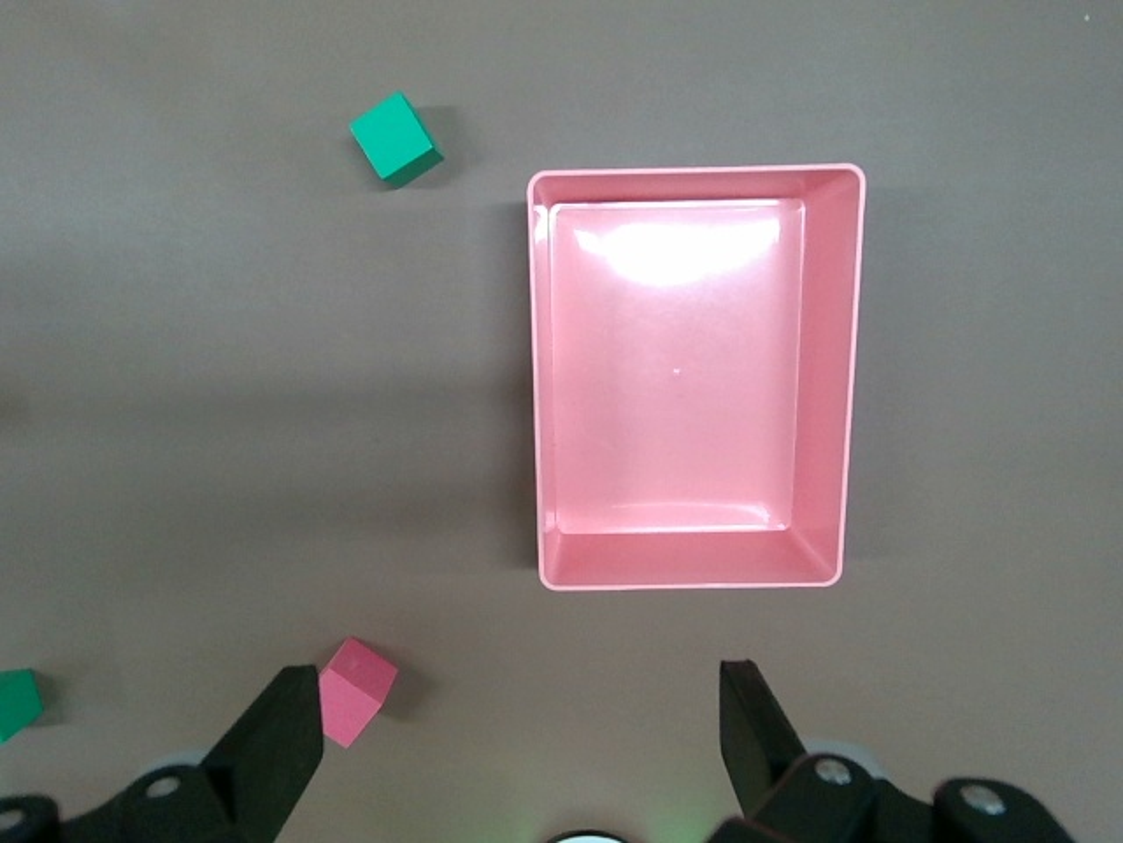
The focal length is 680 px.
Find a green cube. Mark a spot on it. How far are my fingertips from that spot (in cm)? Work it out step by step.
Where the fingertips would meet: pixel (520, 671), depth: about 16.4 cm
Green cube: pixel (395, 141), depth: about 52.4 cm
Ahead = object depth - fingertip depth = 52.4 - 16.4 = 36.0 cm
Right of the fingertips: about -12.1 cm
Down from the fingertips: about -27.9 cm
Distance = sqrt(ahead^2 + right^2 + down^2) = sqrt(36.0^2 + (-12.1)^2 + (-27.9)^2) = 47.1 cm
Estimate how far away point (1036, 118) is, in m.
0.558
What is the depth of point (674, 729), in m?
0.684
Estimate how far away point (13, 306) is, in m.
0.607
